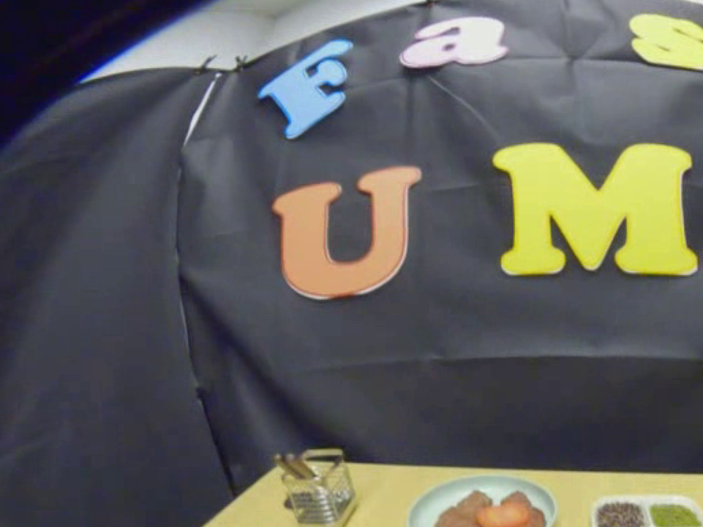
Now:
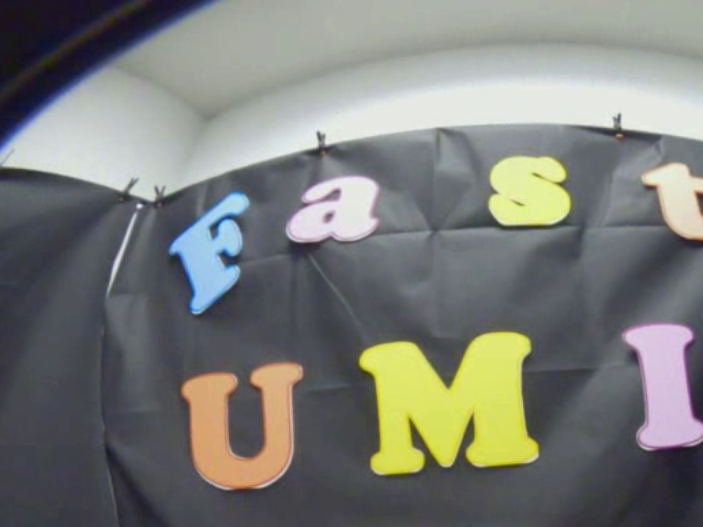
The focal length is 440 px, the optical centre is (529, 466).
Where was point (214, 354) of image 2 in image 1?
[313, 170]
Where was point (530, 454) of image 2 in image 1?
[689, 265]
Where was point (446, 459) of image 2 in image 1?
[591, 261]
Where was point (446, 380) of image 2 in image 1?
[595, 182]
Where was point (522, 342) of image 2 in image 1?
[682, 156]
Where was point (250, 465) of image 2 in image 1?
[352, 269]
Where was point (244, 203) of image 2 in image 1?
[346, 46]
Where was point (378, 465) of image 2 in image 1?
[509, 264]
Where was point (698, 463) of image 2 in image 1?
out of view
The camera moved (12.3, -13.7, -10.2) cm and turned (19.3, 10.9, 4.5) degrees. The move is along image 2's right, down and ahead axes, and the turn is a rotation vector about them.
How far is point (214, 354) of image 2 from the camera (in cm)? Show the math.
Same point in image 1: (313, 170)
Lens distortion: too large to triangulate
Depth ≈ 78.9 cm
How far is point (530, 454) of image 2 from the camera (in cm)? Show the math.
Same point in image 1: (689, 265)
Lens distortion: too large to triangulate
Depth ≈ 90.6 cm
